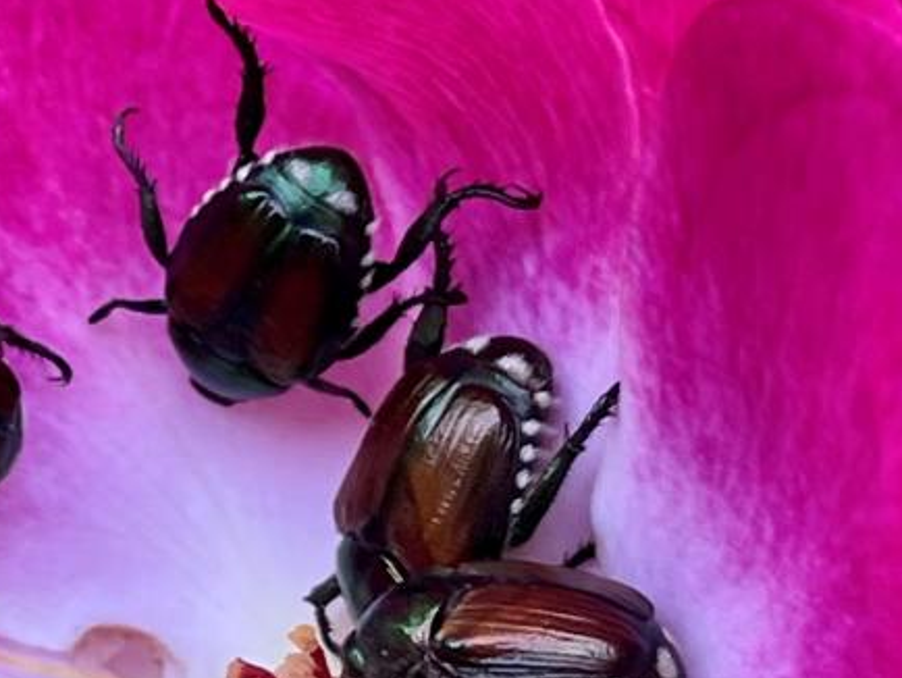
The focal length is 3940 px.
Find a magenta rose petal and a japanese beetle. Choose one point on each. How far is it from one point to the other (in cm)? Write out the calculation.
Magenta rose petal: pixel (876, 512), depth ~ 13.9 cm
Japanese beetle: pixel (281, 254), depth ~ 15.9 cm
Difference across the image ~ 2.3 cm
Depth difference = 15.9 - 13.9 = 2.0 cm
Straight-line distance = sqrt(difference across the image**2 + depth difference**2) = sqrt(2.3**2 + 2.0**2) = 3.0 cm
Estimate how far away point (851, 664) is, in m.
0.14
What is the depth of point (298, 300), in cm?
16.0
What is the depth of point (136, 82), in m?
0.17
